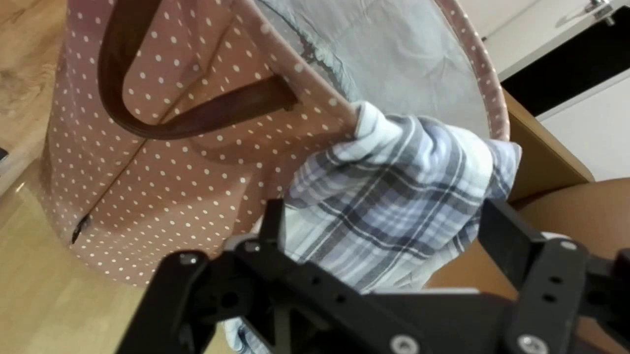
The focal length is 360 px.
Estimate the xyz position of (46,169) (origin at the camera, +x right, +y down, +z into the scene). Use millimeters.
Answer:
(-320, -10, 426)

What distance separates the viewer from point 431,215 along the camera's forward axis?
22.4 cm

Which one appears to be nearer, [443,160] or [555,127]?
[443,160]

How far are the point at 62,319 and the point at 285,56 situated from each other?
46.2 cm

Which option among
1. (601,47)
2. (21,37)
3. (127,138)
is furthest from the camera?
(601,47)

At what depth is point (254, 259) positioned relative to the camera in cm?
10.9

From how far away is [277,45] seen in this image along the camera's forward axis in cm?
18.9

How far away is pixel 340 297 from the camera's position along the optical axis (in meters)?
0.09

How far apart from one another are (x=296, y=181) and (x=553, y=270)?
0.515 feet

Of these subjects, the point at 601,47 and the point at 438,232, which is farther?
the point at 601,47

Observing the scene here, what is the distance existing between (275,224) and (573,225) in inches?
51.60

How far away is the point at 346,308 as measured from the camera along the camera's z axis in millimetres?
82

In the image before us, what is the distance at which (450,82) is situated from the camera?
1.370ft

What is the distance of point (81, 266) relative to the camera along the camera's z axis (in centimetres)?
48.4

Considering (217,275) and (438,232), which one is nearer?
(217,275)

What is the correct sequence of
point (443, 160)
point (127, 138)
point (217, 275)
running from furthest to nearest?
point (127, 138), point (443, 160), point (217, 275)

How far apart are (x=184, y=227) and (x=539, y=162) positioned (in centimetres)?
120.8

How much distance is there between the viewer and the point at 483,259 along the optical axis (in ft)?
3.41

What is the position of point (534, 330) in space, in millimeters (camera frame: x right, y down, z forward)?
(44, 31, 73)

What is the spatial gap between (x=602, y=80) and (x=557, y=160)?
25.64 inches

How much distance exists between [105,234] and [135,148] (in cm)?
14.6

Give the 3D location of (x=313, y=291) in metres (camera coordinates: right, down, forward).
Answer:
(-0.001, 0.028, 0.088)

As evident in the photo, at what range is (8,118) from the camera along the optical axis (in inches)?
32.98
